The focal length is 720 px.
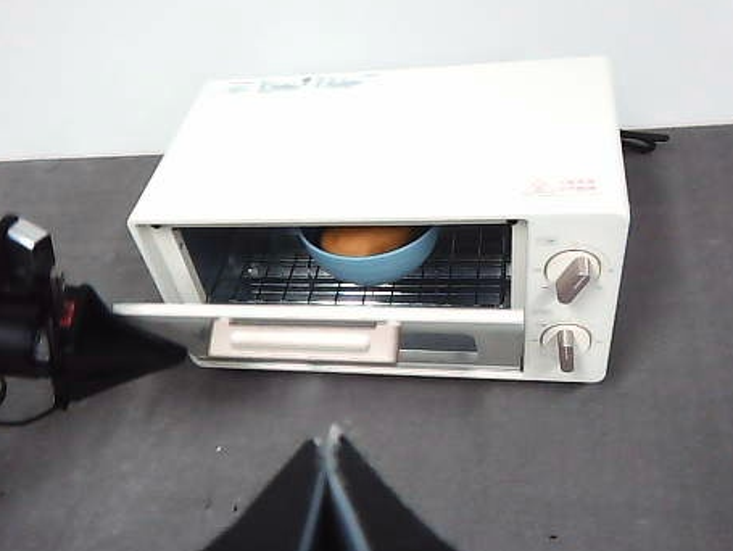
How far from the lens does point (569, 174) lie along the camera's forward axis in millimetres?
512

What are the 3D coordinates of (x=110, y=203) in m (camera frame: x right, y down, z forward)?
(-0.322, -0.090, 0.908)

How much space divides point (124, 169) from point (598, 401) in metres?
0.667

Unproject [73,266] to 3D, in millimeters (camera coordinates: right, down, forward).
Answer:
(-337, -10, 823)

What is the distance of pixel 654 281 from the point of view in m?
0.712

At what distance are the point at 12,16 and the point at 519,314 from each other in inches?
27.97

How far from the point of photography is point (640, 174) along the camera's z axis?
2.734 feet

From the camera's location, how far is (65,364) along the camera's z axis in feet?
1.617

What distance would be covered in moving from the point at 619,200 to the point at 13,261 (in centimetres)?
40.0

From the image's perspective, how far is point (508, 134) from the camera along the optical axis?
0.558 m

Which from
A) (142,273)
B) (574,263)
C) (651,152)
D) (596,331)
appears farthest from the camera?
(651,152)

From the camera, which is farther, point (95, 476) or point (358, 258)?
point (95, 476)

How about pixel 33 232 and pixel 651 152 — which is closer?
pixel 33 232

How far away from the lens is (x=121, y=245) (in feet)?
2.759

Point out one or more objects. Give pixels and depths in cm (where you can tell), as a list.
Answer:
- blue bowl [371, 261]: 56.9 cm
- oven [400, 124]: 58.8 cm
- black cable [641, 139]

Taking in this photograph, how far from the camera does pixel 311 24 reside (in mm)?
844

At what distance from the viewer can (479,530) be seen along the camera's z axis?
0.545 meters

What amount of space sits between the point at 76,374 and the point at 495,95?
388mm
